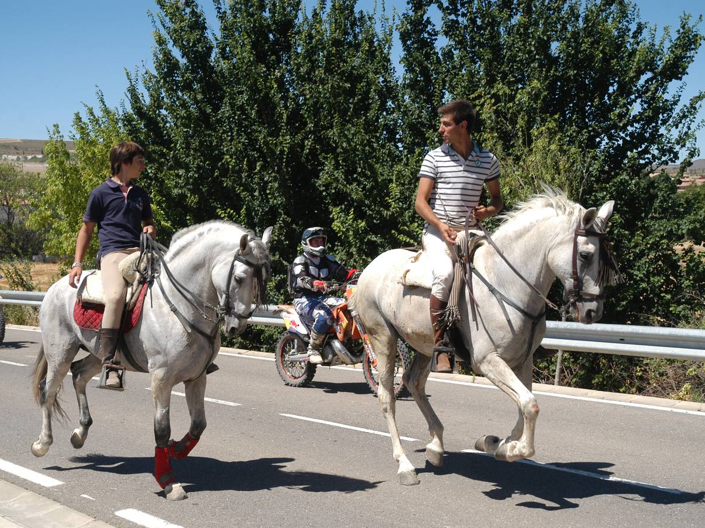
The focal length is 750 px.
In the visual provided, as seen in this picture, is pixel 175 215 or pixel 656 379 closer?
pixel 656 379

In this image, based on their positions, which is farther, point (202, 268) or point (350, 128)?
point (350, 128)

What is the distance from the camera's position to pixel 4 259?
26.4 m

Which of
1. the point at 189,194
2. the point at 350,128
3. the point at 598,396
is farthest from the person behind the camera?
the point at 189,194

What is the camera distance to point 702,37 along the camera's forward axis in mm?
16528

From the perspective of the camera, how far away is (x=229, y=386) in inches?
454

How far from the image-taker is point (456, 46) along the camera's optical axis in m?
18.2

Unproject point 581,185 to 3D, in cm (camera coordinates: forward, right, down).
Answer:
(1512, 461, -158)

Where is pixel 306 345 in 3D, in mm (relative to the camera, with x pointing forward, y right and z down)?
(11532, -707, 1247)

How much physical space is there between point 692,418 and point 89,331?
6.73m

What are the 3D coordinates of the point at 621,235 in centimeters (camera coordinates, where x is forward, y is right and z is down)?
(1581, 566, -60)

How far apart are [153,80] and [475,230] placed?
18.6 metres

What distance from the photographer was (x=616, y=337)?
10.2 metres

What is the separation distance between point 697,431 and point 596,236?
382 cm

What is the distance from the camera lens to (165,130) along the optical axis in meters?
22.6

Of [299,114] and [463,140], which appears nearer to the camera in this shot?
[463,140]

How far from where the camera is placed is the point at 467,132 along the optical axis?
622 centimetres

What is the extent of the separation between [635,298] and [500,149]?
4.39m

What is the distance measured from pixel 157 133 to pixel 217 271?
1814 cm

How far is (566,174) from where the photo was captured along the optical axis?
14639mm

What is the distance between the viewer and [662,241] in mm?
15685

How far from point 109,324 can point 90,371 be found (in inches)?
48.7

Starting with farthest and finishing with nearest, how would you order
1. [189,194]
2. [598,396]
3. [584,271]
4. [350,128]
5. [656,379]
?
[189,194] → [350,128] → [656,379] → [598,396] → [584,271]
